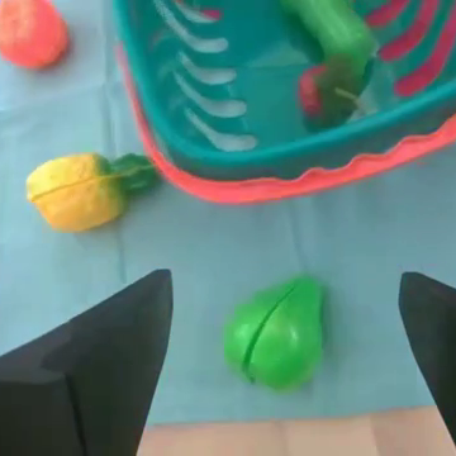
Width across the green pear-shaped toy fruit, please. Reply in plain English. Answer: From the image, the width of the green pear-shaped toy fruit is estimated at 4.8 centimeters.
